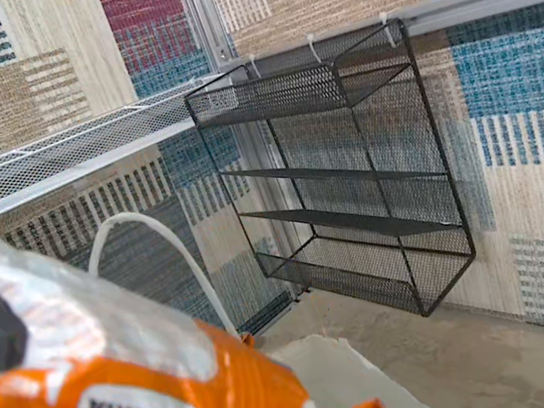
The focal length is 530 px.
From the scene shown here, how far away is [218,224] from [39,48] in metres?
0.374

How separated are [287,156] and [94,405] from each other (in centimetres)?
79.3

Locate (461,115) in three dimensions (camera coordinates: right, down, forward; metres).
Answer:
(0.235, -0.102, 0.635)

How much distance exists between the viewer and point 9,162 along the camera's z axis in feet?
2.349

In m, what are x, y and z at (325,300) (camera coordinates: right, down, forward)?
(0.094, 0.150, 0.905)

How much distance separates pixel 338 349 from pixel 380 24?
41.1cm

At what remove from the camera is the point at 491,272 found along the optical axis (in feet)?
2.281

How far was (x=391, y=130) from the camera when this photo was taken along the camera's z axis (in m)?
0.708

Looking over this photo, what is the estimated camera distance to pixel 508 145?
1.980ft

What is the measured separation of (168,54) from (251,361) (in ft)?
2.690

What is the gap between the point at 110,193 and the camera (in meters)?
0.825

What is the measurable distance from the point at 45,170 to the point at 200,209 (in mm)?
259

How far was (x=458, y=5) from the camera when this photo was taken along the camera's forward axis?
0.522 m

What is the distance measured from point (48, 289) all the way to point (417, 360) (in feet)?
2.065

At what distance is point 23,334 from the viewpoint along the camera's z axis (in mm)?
112

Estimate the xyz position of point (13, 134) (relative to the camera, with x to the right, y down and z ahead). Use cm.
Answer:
(-34.5, -9.1, 74.7)

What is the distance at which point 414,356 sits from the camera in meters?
0.680

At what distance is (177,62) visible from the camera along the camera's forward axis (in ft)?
2.917
